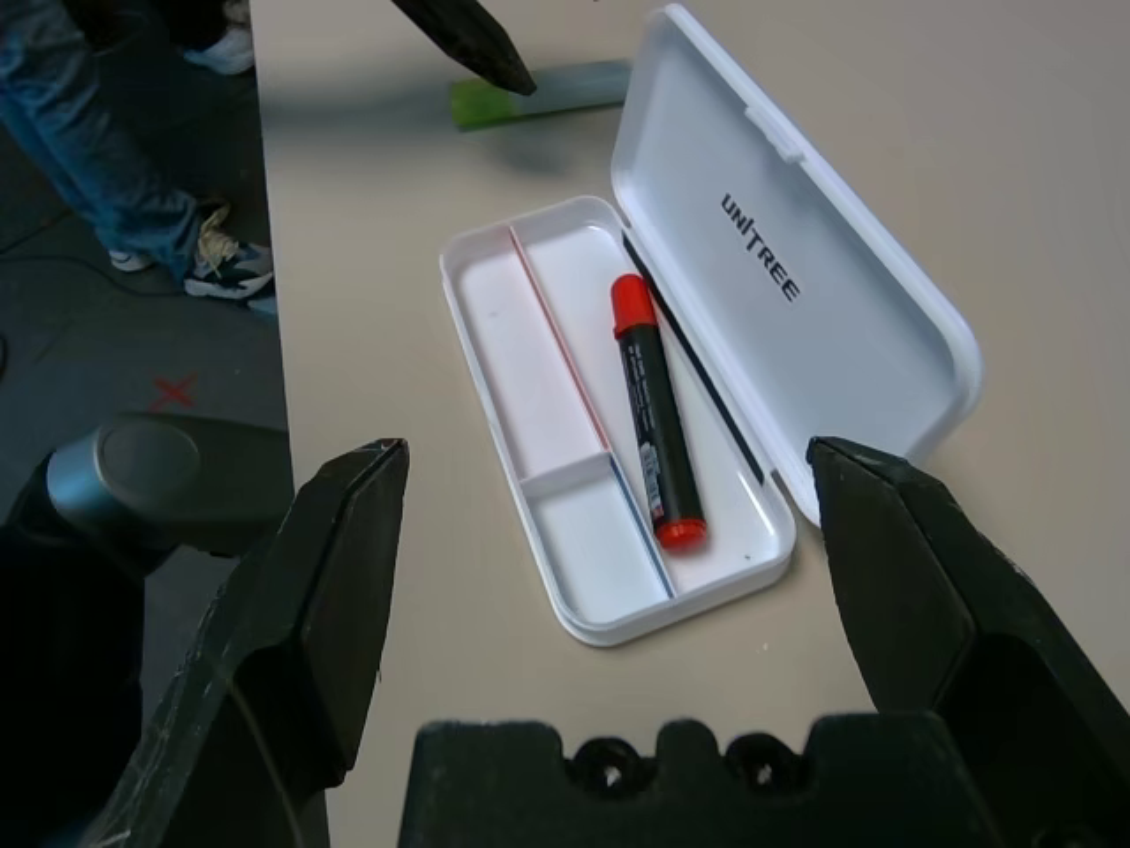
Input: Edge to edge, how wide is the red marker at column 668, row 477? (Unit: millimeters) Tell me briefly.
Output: 17 mm
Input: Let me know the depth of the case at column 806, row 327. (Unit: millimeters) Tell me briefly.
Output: Around 227 mm.
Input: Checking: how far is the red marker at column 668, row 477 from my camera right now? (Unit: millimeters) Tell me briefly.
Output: Roughly 245 mm.
